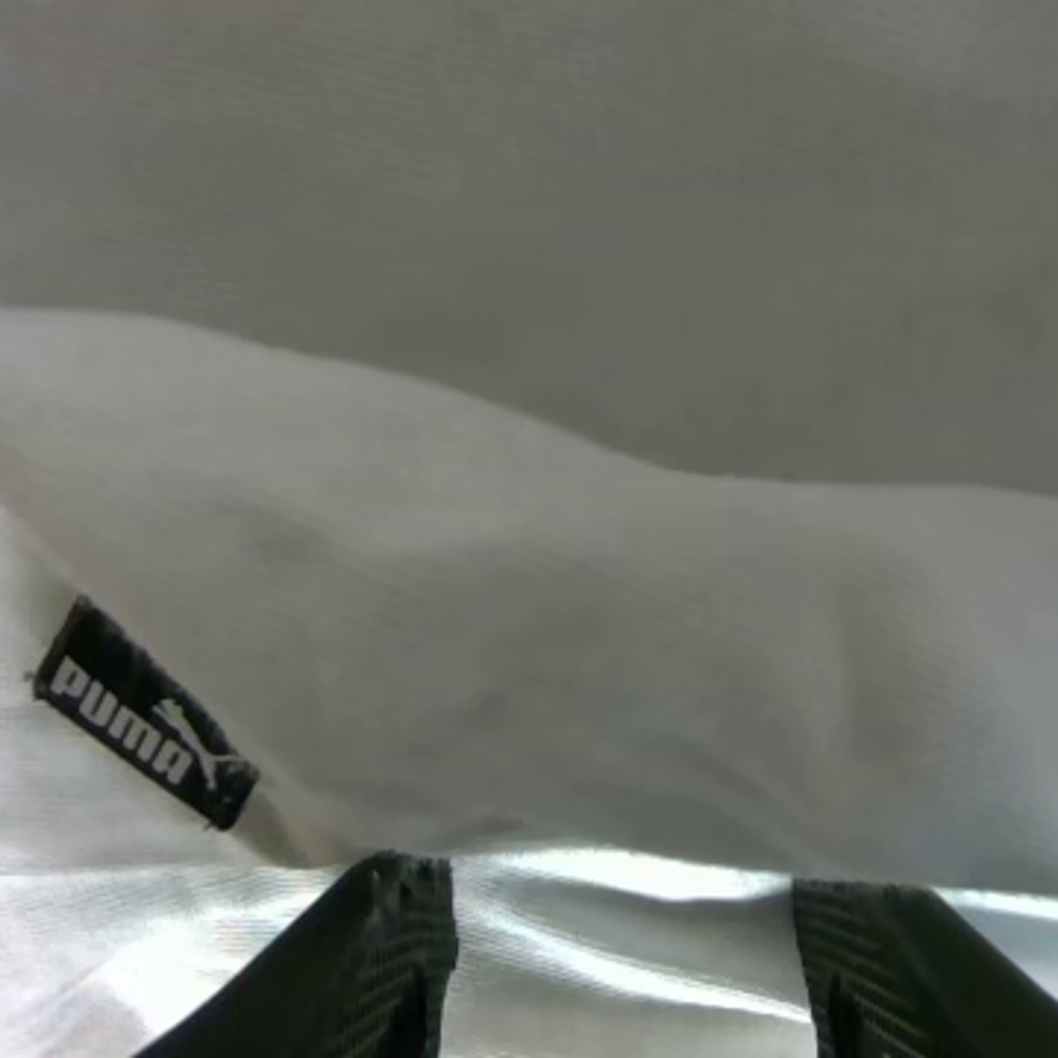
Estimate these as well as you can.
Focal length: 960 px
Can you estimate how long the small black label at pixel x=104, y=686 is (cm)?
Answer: 2.5cm
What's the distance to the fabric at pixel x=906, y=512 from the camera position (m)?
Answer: 0.091m
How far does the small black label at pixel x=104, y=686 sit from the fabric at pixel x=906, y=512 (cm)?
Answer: 8.5cm
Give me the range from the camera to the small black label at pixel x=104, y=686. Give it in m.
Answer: 0.101m
